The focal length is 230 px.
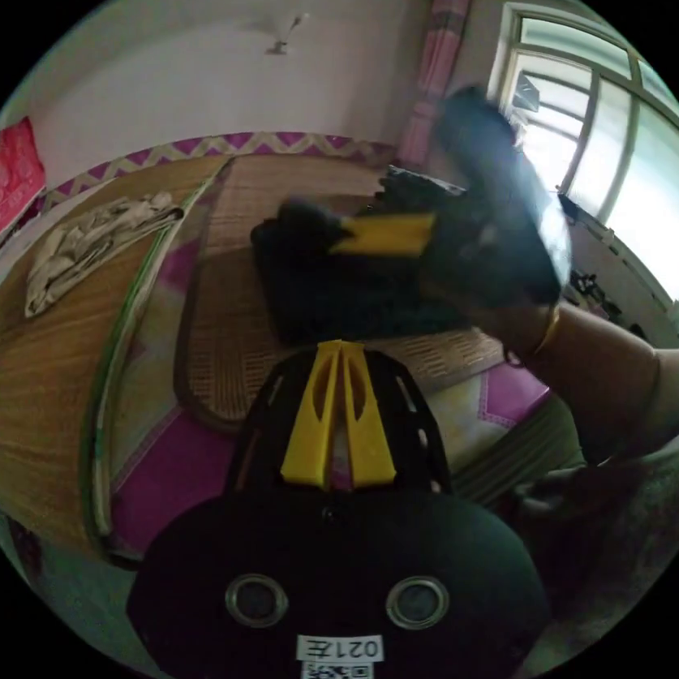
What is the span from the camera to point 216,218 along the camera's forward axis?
54.5 cm

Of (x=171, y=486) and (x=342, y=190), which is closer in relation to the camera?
(x=171, y=486)

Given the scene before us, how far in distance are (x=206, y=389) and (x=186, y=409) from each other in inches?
1.42

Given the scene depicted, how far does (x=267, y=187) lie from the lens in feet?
2.65

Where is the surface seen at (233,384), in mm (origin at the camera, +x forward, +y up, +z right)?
(260, -54, -130)

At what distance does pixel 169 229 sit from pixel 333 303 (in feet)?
1.69

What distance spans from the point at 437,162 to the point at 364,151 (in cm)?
75.4

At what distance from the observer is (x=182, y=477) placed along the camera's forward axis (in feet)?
0.62

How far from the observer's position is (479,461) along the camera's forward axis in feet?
0.84

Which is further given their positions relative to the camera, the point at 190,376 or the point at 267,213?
the point at 267,213

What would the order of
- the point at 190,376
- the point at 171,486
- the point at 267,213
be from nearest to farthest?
the point at 171,486
the point at 190,376
the point at 267,213

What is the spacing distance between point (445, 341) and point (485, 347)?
8.9 centimetres

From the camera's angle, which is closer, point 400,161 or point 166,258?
point 166,258

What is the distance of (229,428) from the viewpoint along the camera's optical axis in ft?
0.75

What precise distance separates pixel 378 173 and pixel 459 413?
5.929ft

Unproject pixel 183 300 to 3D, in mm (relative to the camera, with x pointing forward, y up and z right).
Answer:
(350, 69, -276)

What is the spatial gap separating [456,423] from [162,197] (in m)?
0.88

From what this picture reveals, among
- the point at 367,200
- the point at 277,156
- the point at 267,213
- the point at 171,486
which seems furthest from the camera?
the point at 277,156

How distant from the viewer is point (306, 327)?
0.32 metres

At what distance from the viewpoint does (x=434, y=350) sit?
0.35 meters

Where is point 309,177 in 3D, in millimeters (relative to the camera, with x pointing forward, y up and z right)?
(1020, 847, -163)

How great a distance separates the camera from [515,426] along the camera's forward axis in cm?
28.4

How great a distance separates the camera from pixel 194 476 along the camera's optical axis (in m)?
0.19
